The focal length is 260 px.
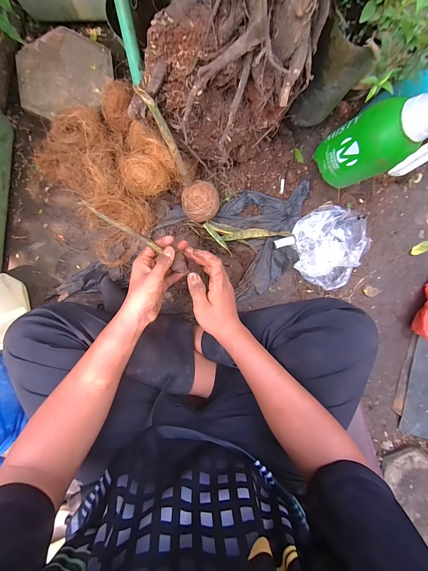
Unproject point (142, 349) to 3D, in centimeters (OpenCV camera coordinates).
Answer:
(-12.7, 11.3, 45.6)

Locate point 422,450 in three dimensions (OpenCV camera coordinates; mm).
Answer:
(531, 420, 656)

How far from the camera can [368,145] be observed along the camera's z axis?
502 millimetres

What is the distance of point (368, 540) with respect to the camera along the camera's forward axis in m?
0.235

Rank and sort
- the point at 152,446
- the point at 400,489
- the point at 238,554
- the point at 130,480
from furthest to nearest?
1. the point at 400,489
2. the point at 152,446
3. the point at 130,480
4. the point at 238,554

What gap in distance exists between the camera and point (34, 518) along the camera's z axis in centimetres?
26.4

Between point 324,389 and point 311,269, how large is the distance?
312 millimetres

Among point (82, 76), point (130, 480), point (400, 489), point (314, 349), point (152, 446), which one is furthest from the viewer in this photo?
point (400, 489)

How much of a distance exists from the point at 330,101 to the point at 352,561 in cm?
70.5

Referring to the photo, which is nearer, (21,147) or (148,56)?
(148,56)

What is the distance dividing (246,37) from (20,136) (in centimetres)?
57.4

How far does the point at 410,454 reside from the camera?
2.095 feet

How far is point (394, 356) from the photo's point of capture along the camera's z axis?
0.678 m

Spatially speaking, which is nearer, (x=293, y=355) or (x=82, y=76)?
(x=293, y=355)

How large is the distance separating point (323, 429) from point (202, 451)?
0.547ft

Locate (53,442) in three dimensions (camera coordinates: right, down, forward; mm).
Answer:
(-196, 191, 315)

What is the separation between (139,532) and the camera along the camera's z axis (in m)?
0.242

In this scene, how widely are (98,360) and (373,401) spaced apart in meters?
0.678

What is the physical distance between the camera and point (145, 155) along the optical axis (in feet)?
1.708

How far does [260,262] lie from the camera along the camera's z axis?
2.101ft

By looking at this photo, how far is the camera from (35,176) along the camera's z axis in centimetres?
61.2

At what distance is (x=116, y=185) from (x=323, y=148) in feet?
1.546

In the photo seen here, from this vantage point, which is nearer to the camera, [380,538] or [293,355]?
[380,538]
